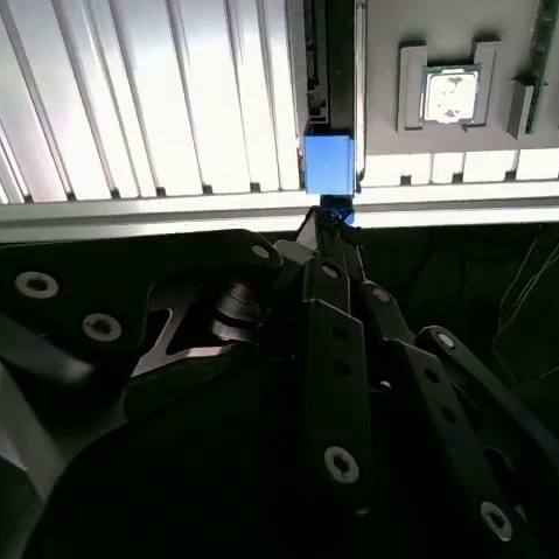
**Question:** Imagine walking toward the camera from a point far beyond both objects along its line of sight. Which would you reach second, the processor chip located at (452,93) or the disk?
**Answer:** the disk

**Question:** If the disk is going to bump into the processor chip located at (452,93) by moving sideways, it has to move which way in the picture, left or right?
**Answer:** right

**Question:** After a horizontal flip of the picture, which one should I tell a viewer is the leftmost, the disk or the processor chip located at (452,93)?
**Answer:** the processor chip

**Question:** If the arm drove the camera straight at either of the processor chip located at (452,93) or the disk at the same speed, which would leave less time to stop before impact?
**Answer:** the disk

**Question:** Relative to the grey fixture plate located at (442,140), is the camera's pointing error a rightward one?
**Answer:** no

